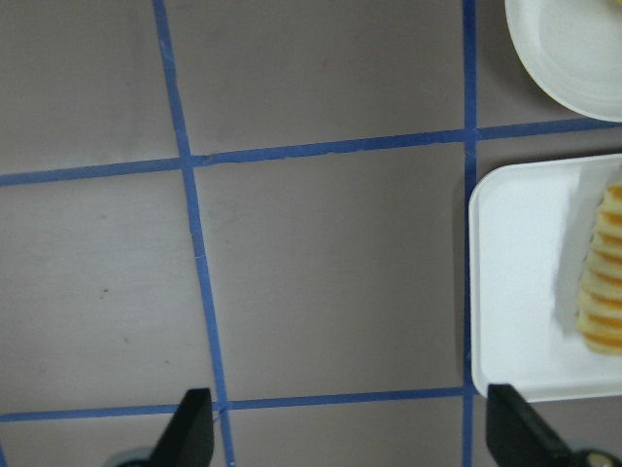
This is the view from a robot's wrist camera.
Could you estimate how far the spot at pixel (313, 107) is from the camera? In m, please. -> 0.365
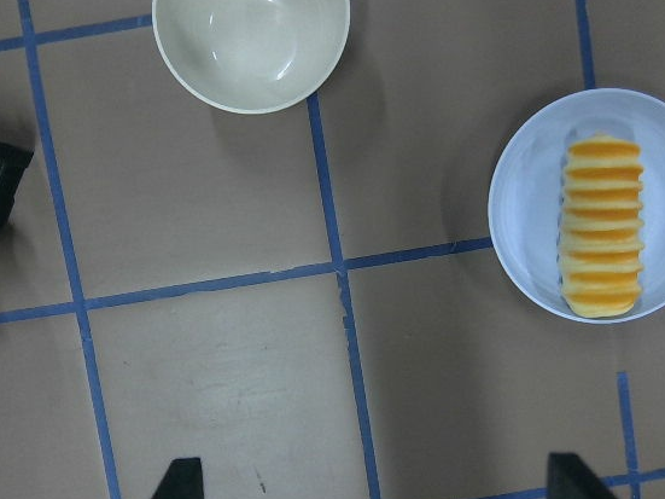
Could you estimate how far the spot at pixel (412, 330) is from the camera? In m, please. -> 0.510
